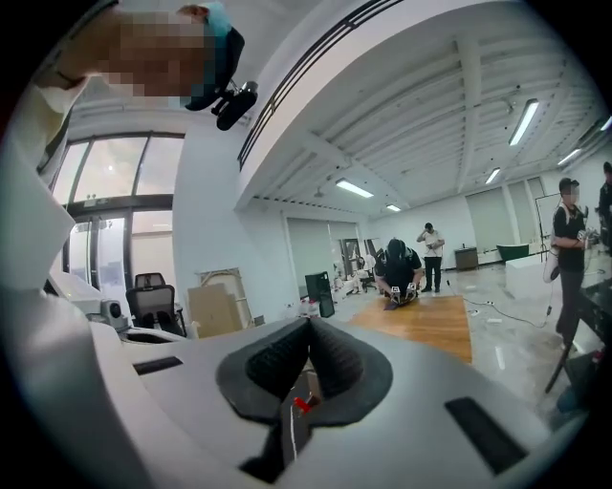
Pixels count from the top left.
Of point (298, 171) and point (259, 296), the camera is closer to point (298, 171).
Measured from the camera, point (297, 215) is 13.6 feet away.
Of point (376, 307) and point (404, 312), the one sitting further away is point (376, 307).
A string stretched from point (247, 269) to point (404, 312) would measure 9.5 feet.
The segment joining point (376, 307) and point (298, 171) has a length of 8.3 feet.
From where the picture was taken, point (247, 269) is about 9.8 feet away.
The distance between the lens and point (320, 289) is 11.2 feet.
